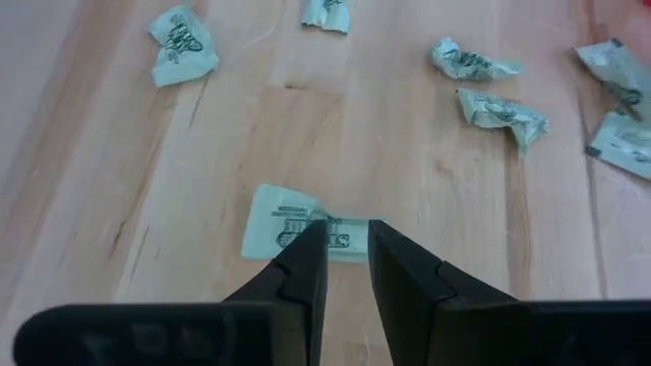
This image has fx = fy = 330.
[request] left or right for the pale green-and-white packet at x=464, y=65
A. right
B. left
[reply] A
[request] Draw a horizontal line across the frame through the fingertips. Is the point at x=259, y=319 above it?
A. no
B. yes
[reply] A
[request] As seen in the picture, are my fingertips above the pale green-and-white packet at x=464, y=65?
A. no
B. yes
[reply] A
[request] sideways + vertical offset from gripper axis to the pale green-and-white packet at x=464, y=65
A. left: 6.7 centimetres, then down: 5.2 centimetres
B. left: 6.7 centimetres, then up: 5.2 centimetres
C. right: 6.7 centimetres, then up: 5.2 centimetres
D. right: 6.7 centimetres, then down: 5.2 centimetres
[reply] C
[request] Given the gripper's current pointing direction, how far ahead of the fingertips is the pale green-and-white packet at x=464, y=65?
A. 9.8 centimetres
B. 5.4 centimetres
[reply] A
